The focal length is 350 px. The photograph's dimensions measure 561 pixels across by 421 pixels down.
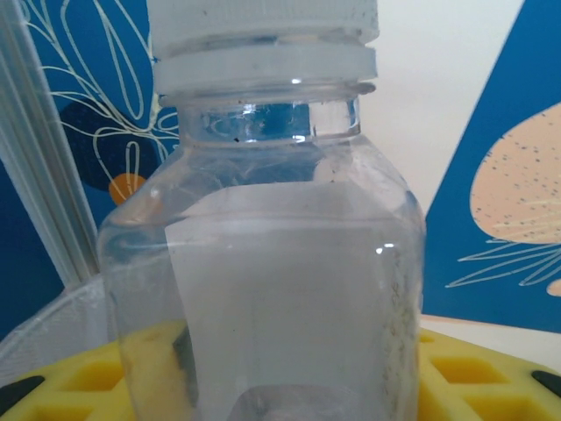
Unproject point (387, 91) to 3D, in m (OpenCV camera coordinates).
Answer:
(0.087, -0.097, 0.281)

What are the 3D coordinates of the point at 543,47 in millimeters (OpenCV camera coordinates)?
(191, -118, 249)

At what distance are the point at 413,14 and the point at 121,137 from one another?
277 mm

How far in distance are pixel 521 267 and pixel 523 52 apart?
241 millimetres

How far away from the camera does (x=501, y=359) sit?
2.69 inches

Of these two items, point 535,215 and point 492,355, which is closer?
point 492,355

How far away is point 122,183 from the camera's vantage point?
14.78 inches

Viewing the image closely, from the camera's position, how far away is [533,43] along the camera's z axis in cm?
24.8

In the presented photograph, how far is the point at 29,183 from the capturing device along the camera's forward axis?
1.108ft

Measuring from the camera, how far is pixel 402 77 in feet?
0.895

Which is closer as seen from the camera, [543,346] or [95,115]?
[95,115]

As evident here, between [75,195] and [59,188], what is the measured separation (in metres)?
0.021

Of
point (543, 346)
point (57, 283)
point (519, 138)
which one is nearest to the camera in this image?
point (519, 138)

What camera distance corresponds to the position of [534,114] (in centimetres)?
27.8

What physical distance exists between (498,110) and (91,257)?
1.553ft

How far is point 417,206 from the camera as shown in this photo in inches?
13.33

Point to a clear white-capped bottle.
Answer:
(280, 264)

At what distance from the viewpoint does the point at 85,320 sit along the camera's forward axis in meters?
0.267
